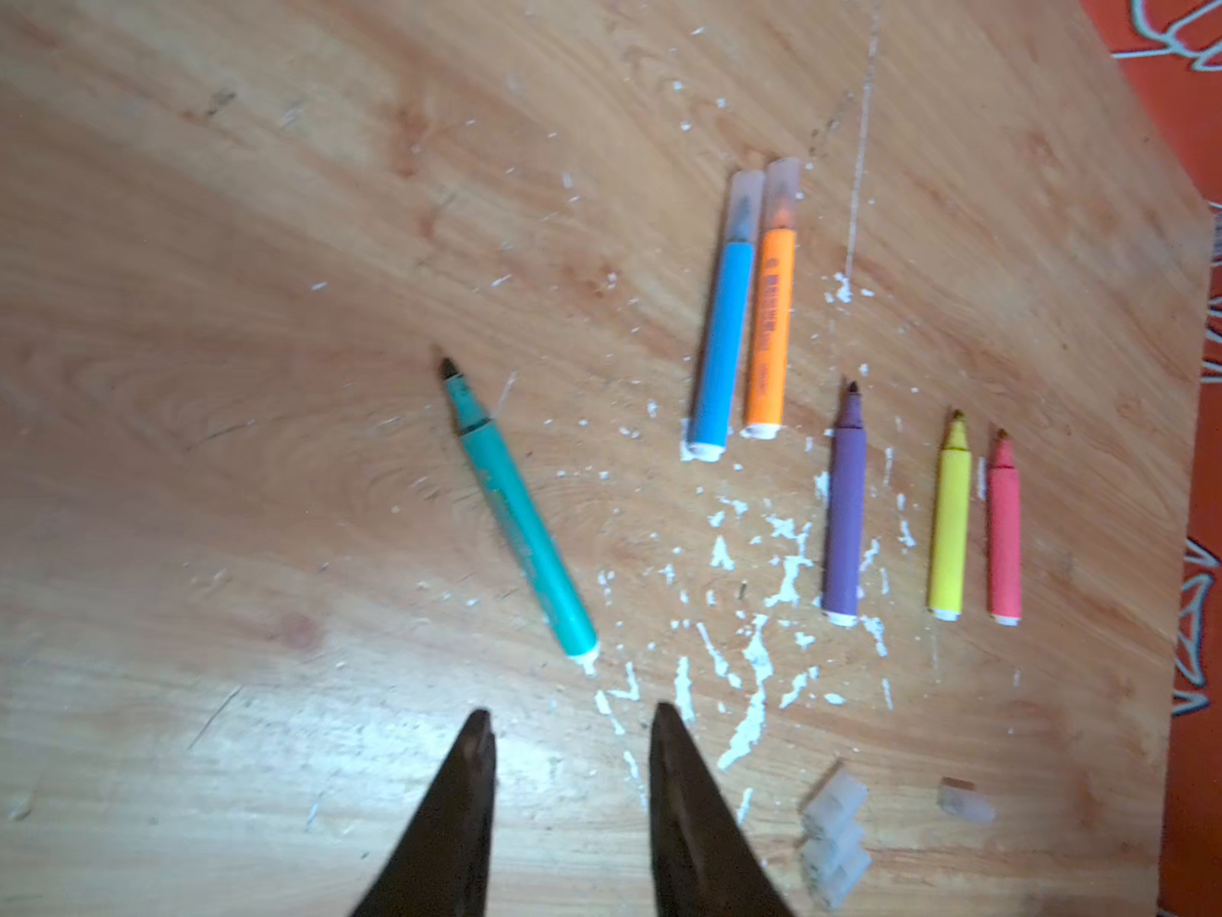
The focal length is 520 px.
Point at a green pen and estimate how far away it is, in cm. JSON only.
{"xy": [520, 516], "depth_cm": 19.3}
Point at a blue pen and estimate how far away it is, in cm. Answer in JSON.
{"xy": [720, 341], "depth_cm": 24.1}
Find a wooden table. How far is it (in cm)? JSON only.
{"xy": [134, 318], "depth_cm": 15.5}
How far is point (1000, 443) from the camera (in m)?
0.354
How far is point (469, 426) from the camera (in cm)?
19.0
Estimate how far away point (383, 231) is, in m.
0.187
